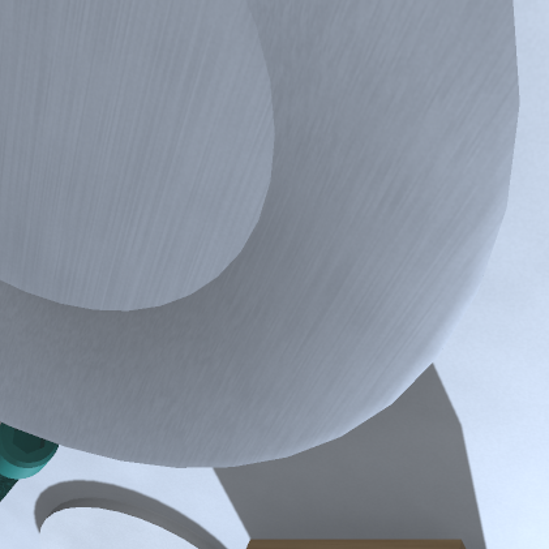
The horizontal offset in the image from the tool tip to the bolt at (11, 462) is 8.5cm to the left.
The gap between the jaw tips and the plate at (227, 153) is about 6.6cm.
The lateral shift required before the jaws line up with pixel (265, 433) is 0.7cm to the left.
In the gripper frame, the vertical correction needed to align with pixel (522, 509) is 6.9cm down.
